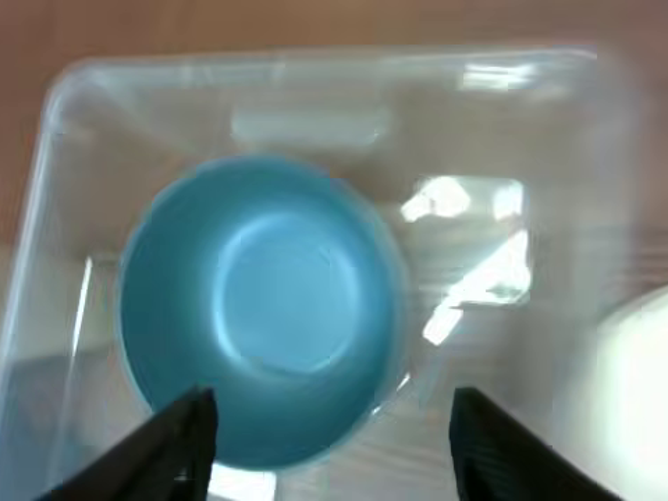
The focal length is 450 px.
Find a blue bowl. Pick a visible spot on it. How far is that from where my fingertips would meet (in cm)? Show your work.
Where the fingertips would meet: pixel (324, 414), depth ≈ 9.5 cm
Blue bowl: pixel (260, 306), depth ≈ 29.5 cm
Ahead = object depth − fingertip depth = 29.5 − 9.5 = 20.0 cm
Right of the fingertips ≈ -4.2 cm
Down from the fingertips ≈ 0.3 cm
Straight-line distance = √(ahead² + right² + down²) = √(20.0² + (-4.2)² + 0.3²) = 20.4 cm
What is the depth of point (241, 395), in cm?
27.1
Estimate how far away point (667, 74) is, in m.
0.27
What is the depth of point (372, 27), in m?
0.34
